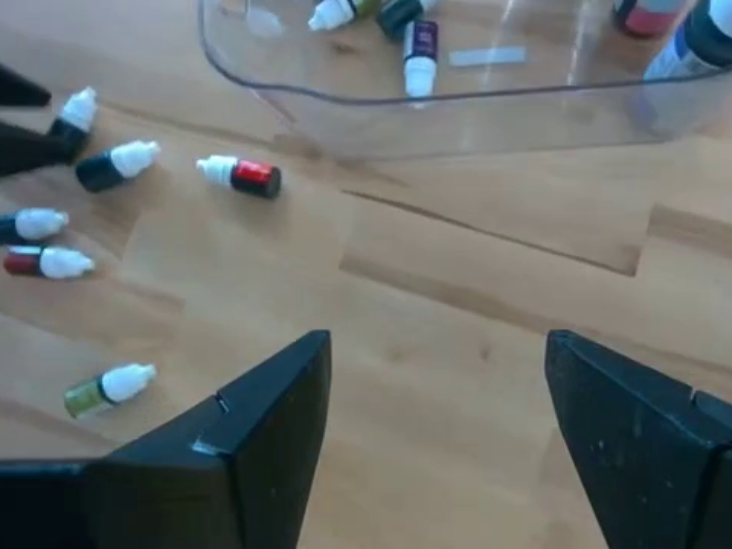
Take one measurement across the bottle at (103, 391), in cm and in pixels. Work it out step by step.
Physical size ≈ 4.9 cm
Edges: (66, 407), (154, 370)
Size in pixels = √((154 − 66)² + (407 − 370)²) = 95 px
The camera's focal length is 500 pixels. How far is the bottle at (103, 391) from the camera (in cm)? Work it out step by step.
Depth = focal length × physical size ÷ size in pixels = 500 × 4.9 ÷ 95 = 25.8 cm
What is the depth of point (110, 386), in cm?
26.8
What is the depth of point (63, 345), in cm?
29.1
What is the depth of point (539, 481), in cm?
25.6
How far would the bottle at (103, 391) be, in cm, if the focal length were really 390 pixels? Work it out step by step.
Depth = focal length × physical size ÷ size in pixels = 390 × 4.9 ÷ 95 = 20.1 cm
